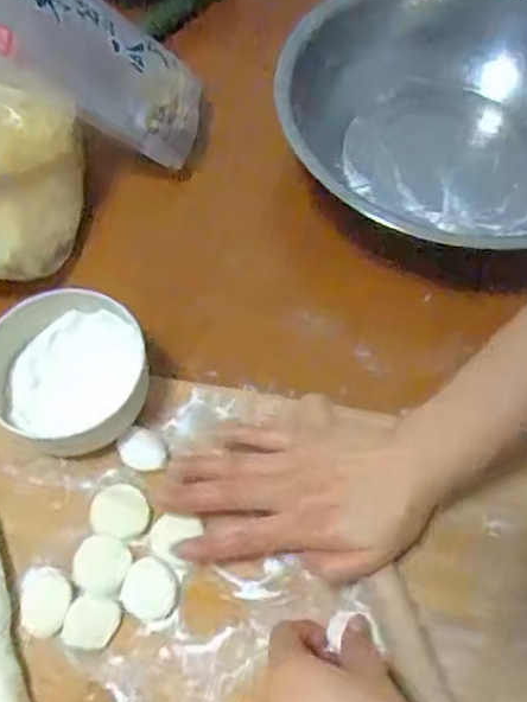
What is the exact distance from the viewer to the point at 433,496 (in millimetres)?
440

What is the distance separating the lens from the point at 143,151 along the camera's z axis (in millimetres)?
578

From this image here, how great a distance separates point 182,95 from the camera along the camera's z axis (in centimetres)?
59.1

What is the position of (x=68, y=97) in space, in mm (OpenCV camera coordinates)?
(-155, -202, 544)

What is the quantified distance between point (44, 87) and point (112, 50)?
0.069m

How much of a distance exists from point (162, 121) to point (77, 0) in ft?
0.374

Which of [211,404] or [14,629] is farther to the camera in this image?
[211,404]

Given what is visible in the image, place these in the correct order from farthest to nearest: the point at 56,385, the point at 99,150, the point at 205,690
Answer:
the point at 99,150, the point at 56,385, the point at 205,690

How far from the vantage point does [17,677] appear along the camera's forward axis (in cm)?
42.0

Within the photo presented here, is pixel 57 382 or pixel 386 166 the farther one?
pixel 386 166

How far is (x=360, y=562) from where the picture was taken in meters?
0.428

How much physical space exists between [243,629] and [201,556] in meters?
0.055

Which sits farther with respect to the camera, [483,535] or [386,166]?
[386,166]

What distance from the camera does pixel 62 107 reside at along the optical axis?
1.764 feet

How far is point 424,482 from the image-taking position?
17.37 inches

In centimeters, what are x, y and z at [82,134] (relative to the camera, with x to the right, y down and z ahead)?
(-14.6, -17.5, 55.3)

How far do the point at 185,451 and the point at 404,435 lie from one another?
0.484 ft

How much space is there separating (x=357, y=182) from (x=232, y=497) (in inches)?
12.19

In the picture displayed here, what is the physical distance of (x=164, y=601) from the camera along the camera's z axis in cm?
44.6

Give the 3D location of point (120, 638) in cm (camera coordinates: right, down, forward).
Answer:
(-8.8, 17.7, 43.7)

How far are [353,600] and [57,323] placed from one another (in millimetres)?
282

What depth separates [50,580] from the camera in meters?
0.449

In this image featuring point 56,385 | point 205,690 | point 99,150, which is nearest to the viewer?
point 205,690
